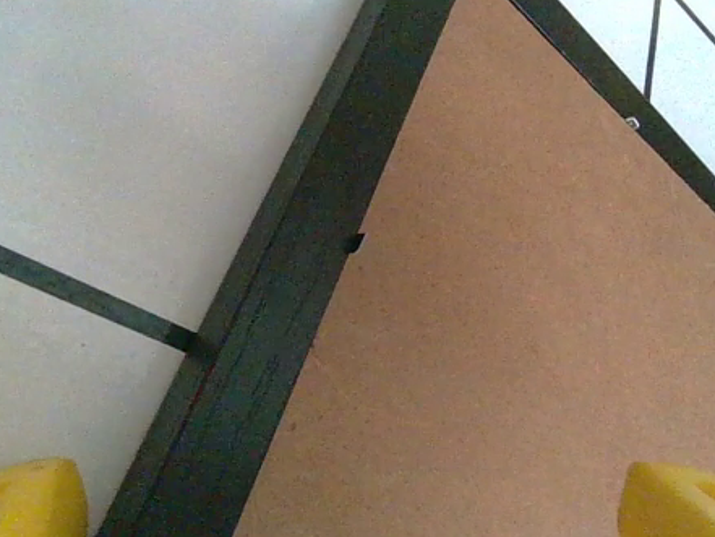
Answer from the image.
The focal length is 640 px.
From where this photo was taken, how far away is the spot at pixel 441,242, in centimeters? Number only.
14.8

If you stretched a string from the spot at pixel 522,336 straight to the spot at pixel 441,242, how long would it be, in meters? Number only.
0.035

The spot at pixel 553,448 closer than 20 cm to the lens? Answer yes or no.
yes

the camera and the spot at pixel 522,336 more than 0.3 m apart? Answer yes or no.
no

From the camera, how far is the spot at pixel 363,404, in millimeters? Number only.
128

